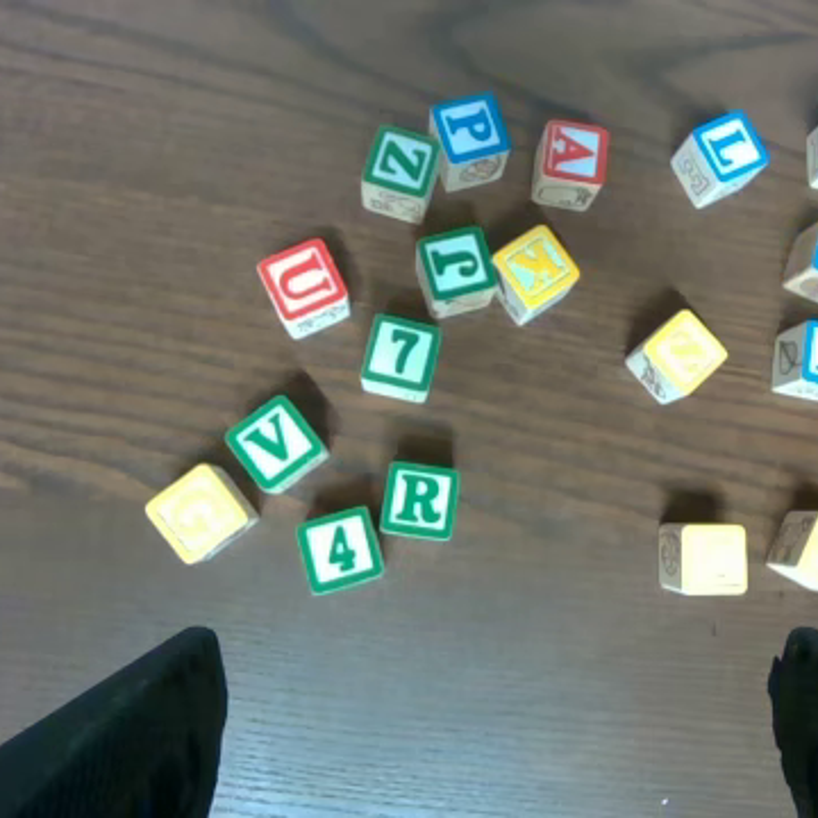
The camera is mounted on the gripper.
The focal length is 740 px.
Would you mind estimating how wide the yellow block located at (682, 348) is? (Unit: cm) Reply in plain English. The yellow block located at (682, 348) is approximately 3.0 cm in width.
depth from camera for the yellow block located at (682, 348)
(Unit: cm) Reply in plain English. From the lens, the yellow block located at (682, 348) is about 33.6 cm away.
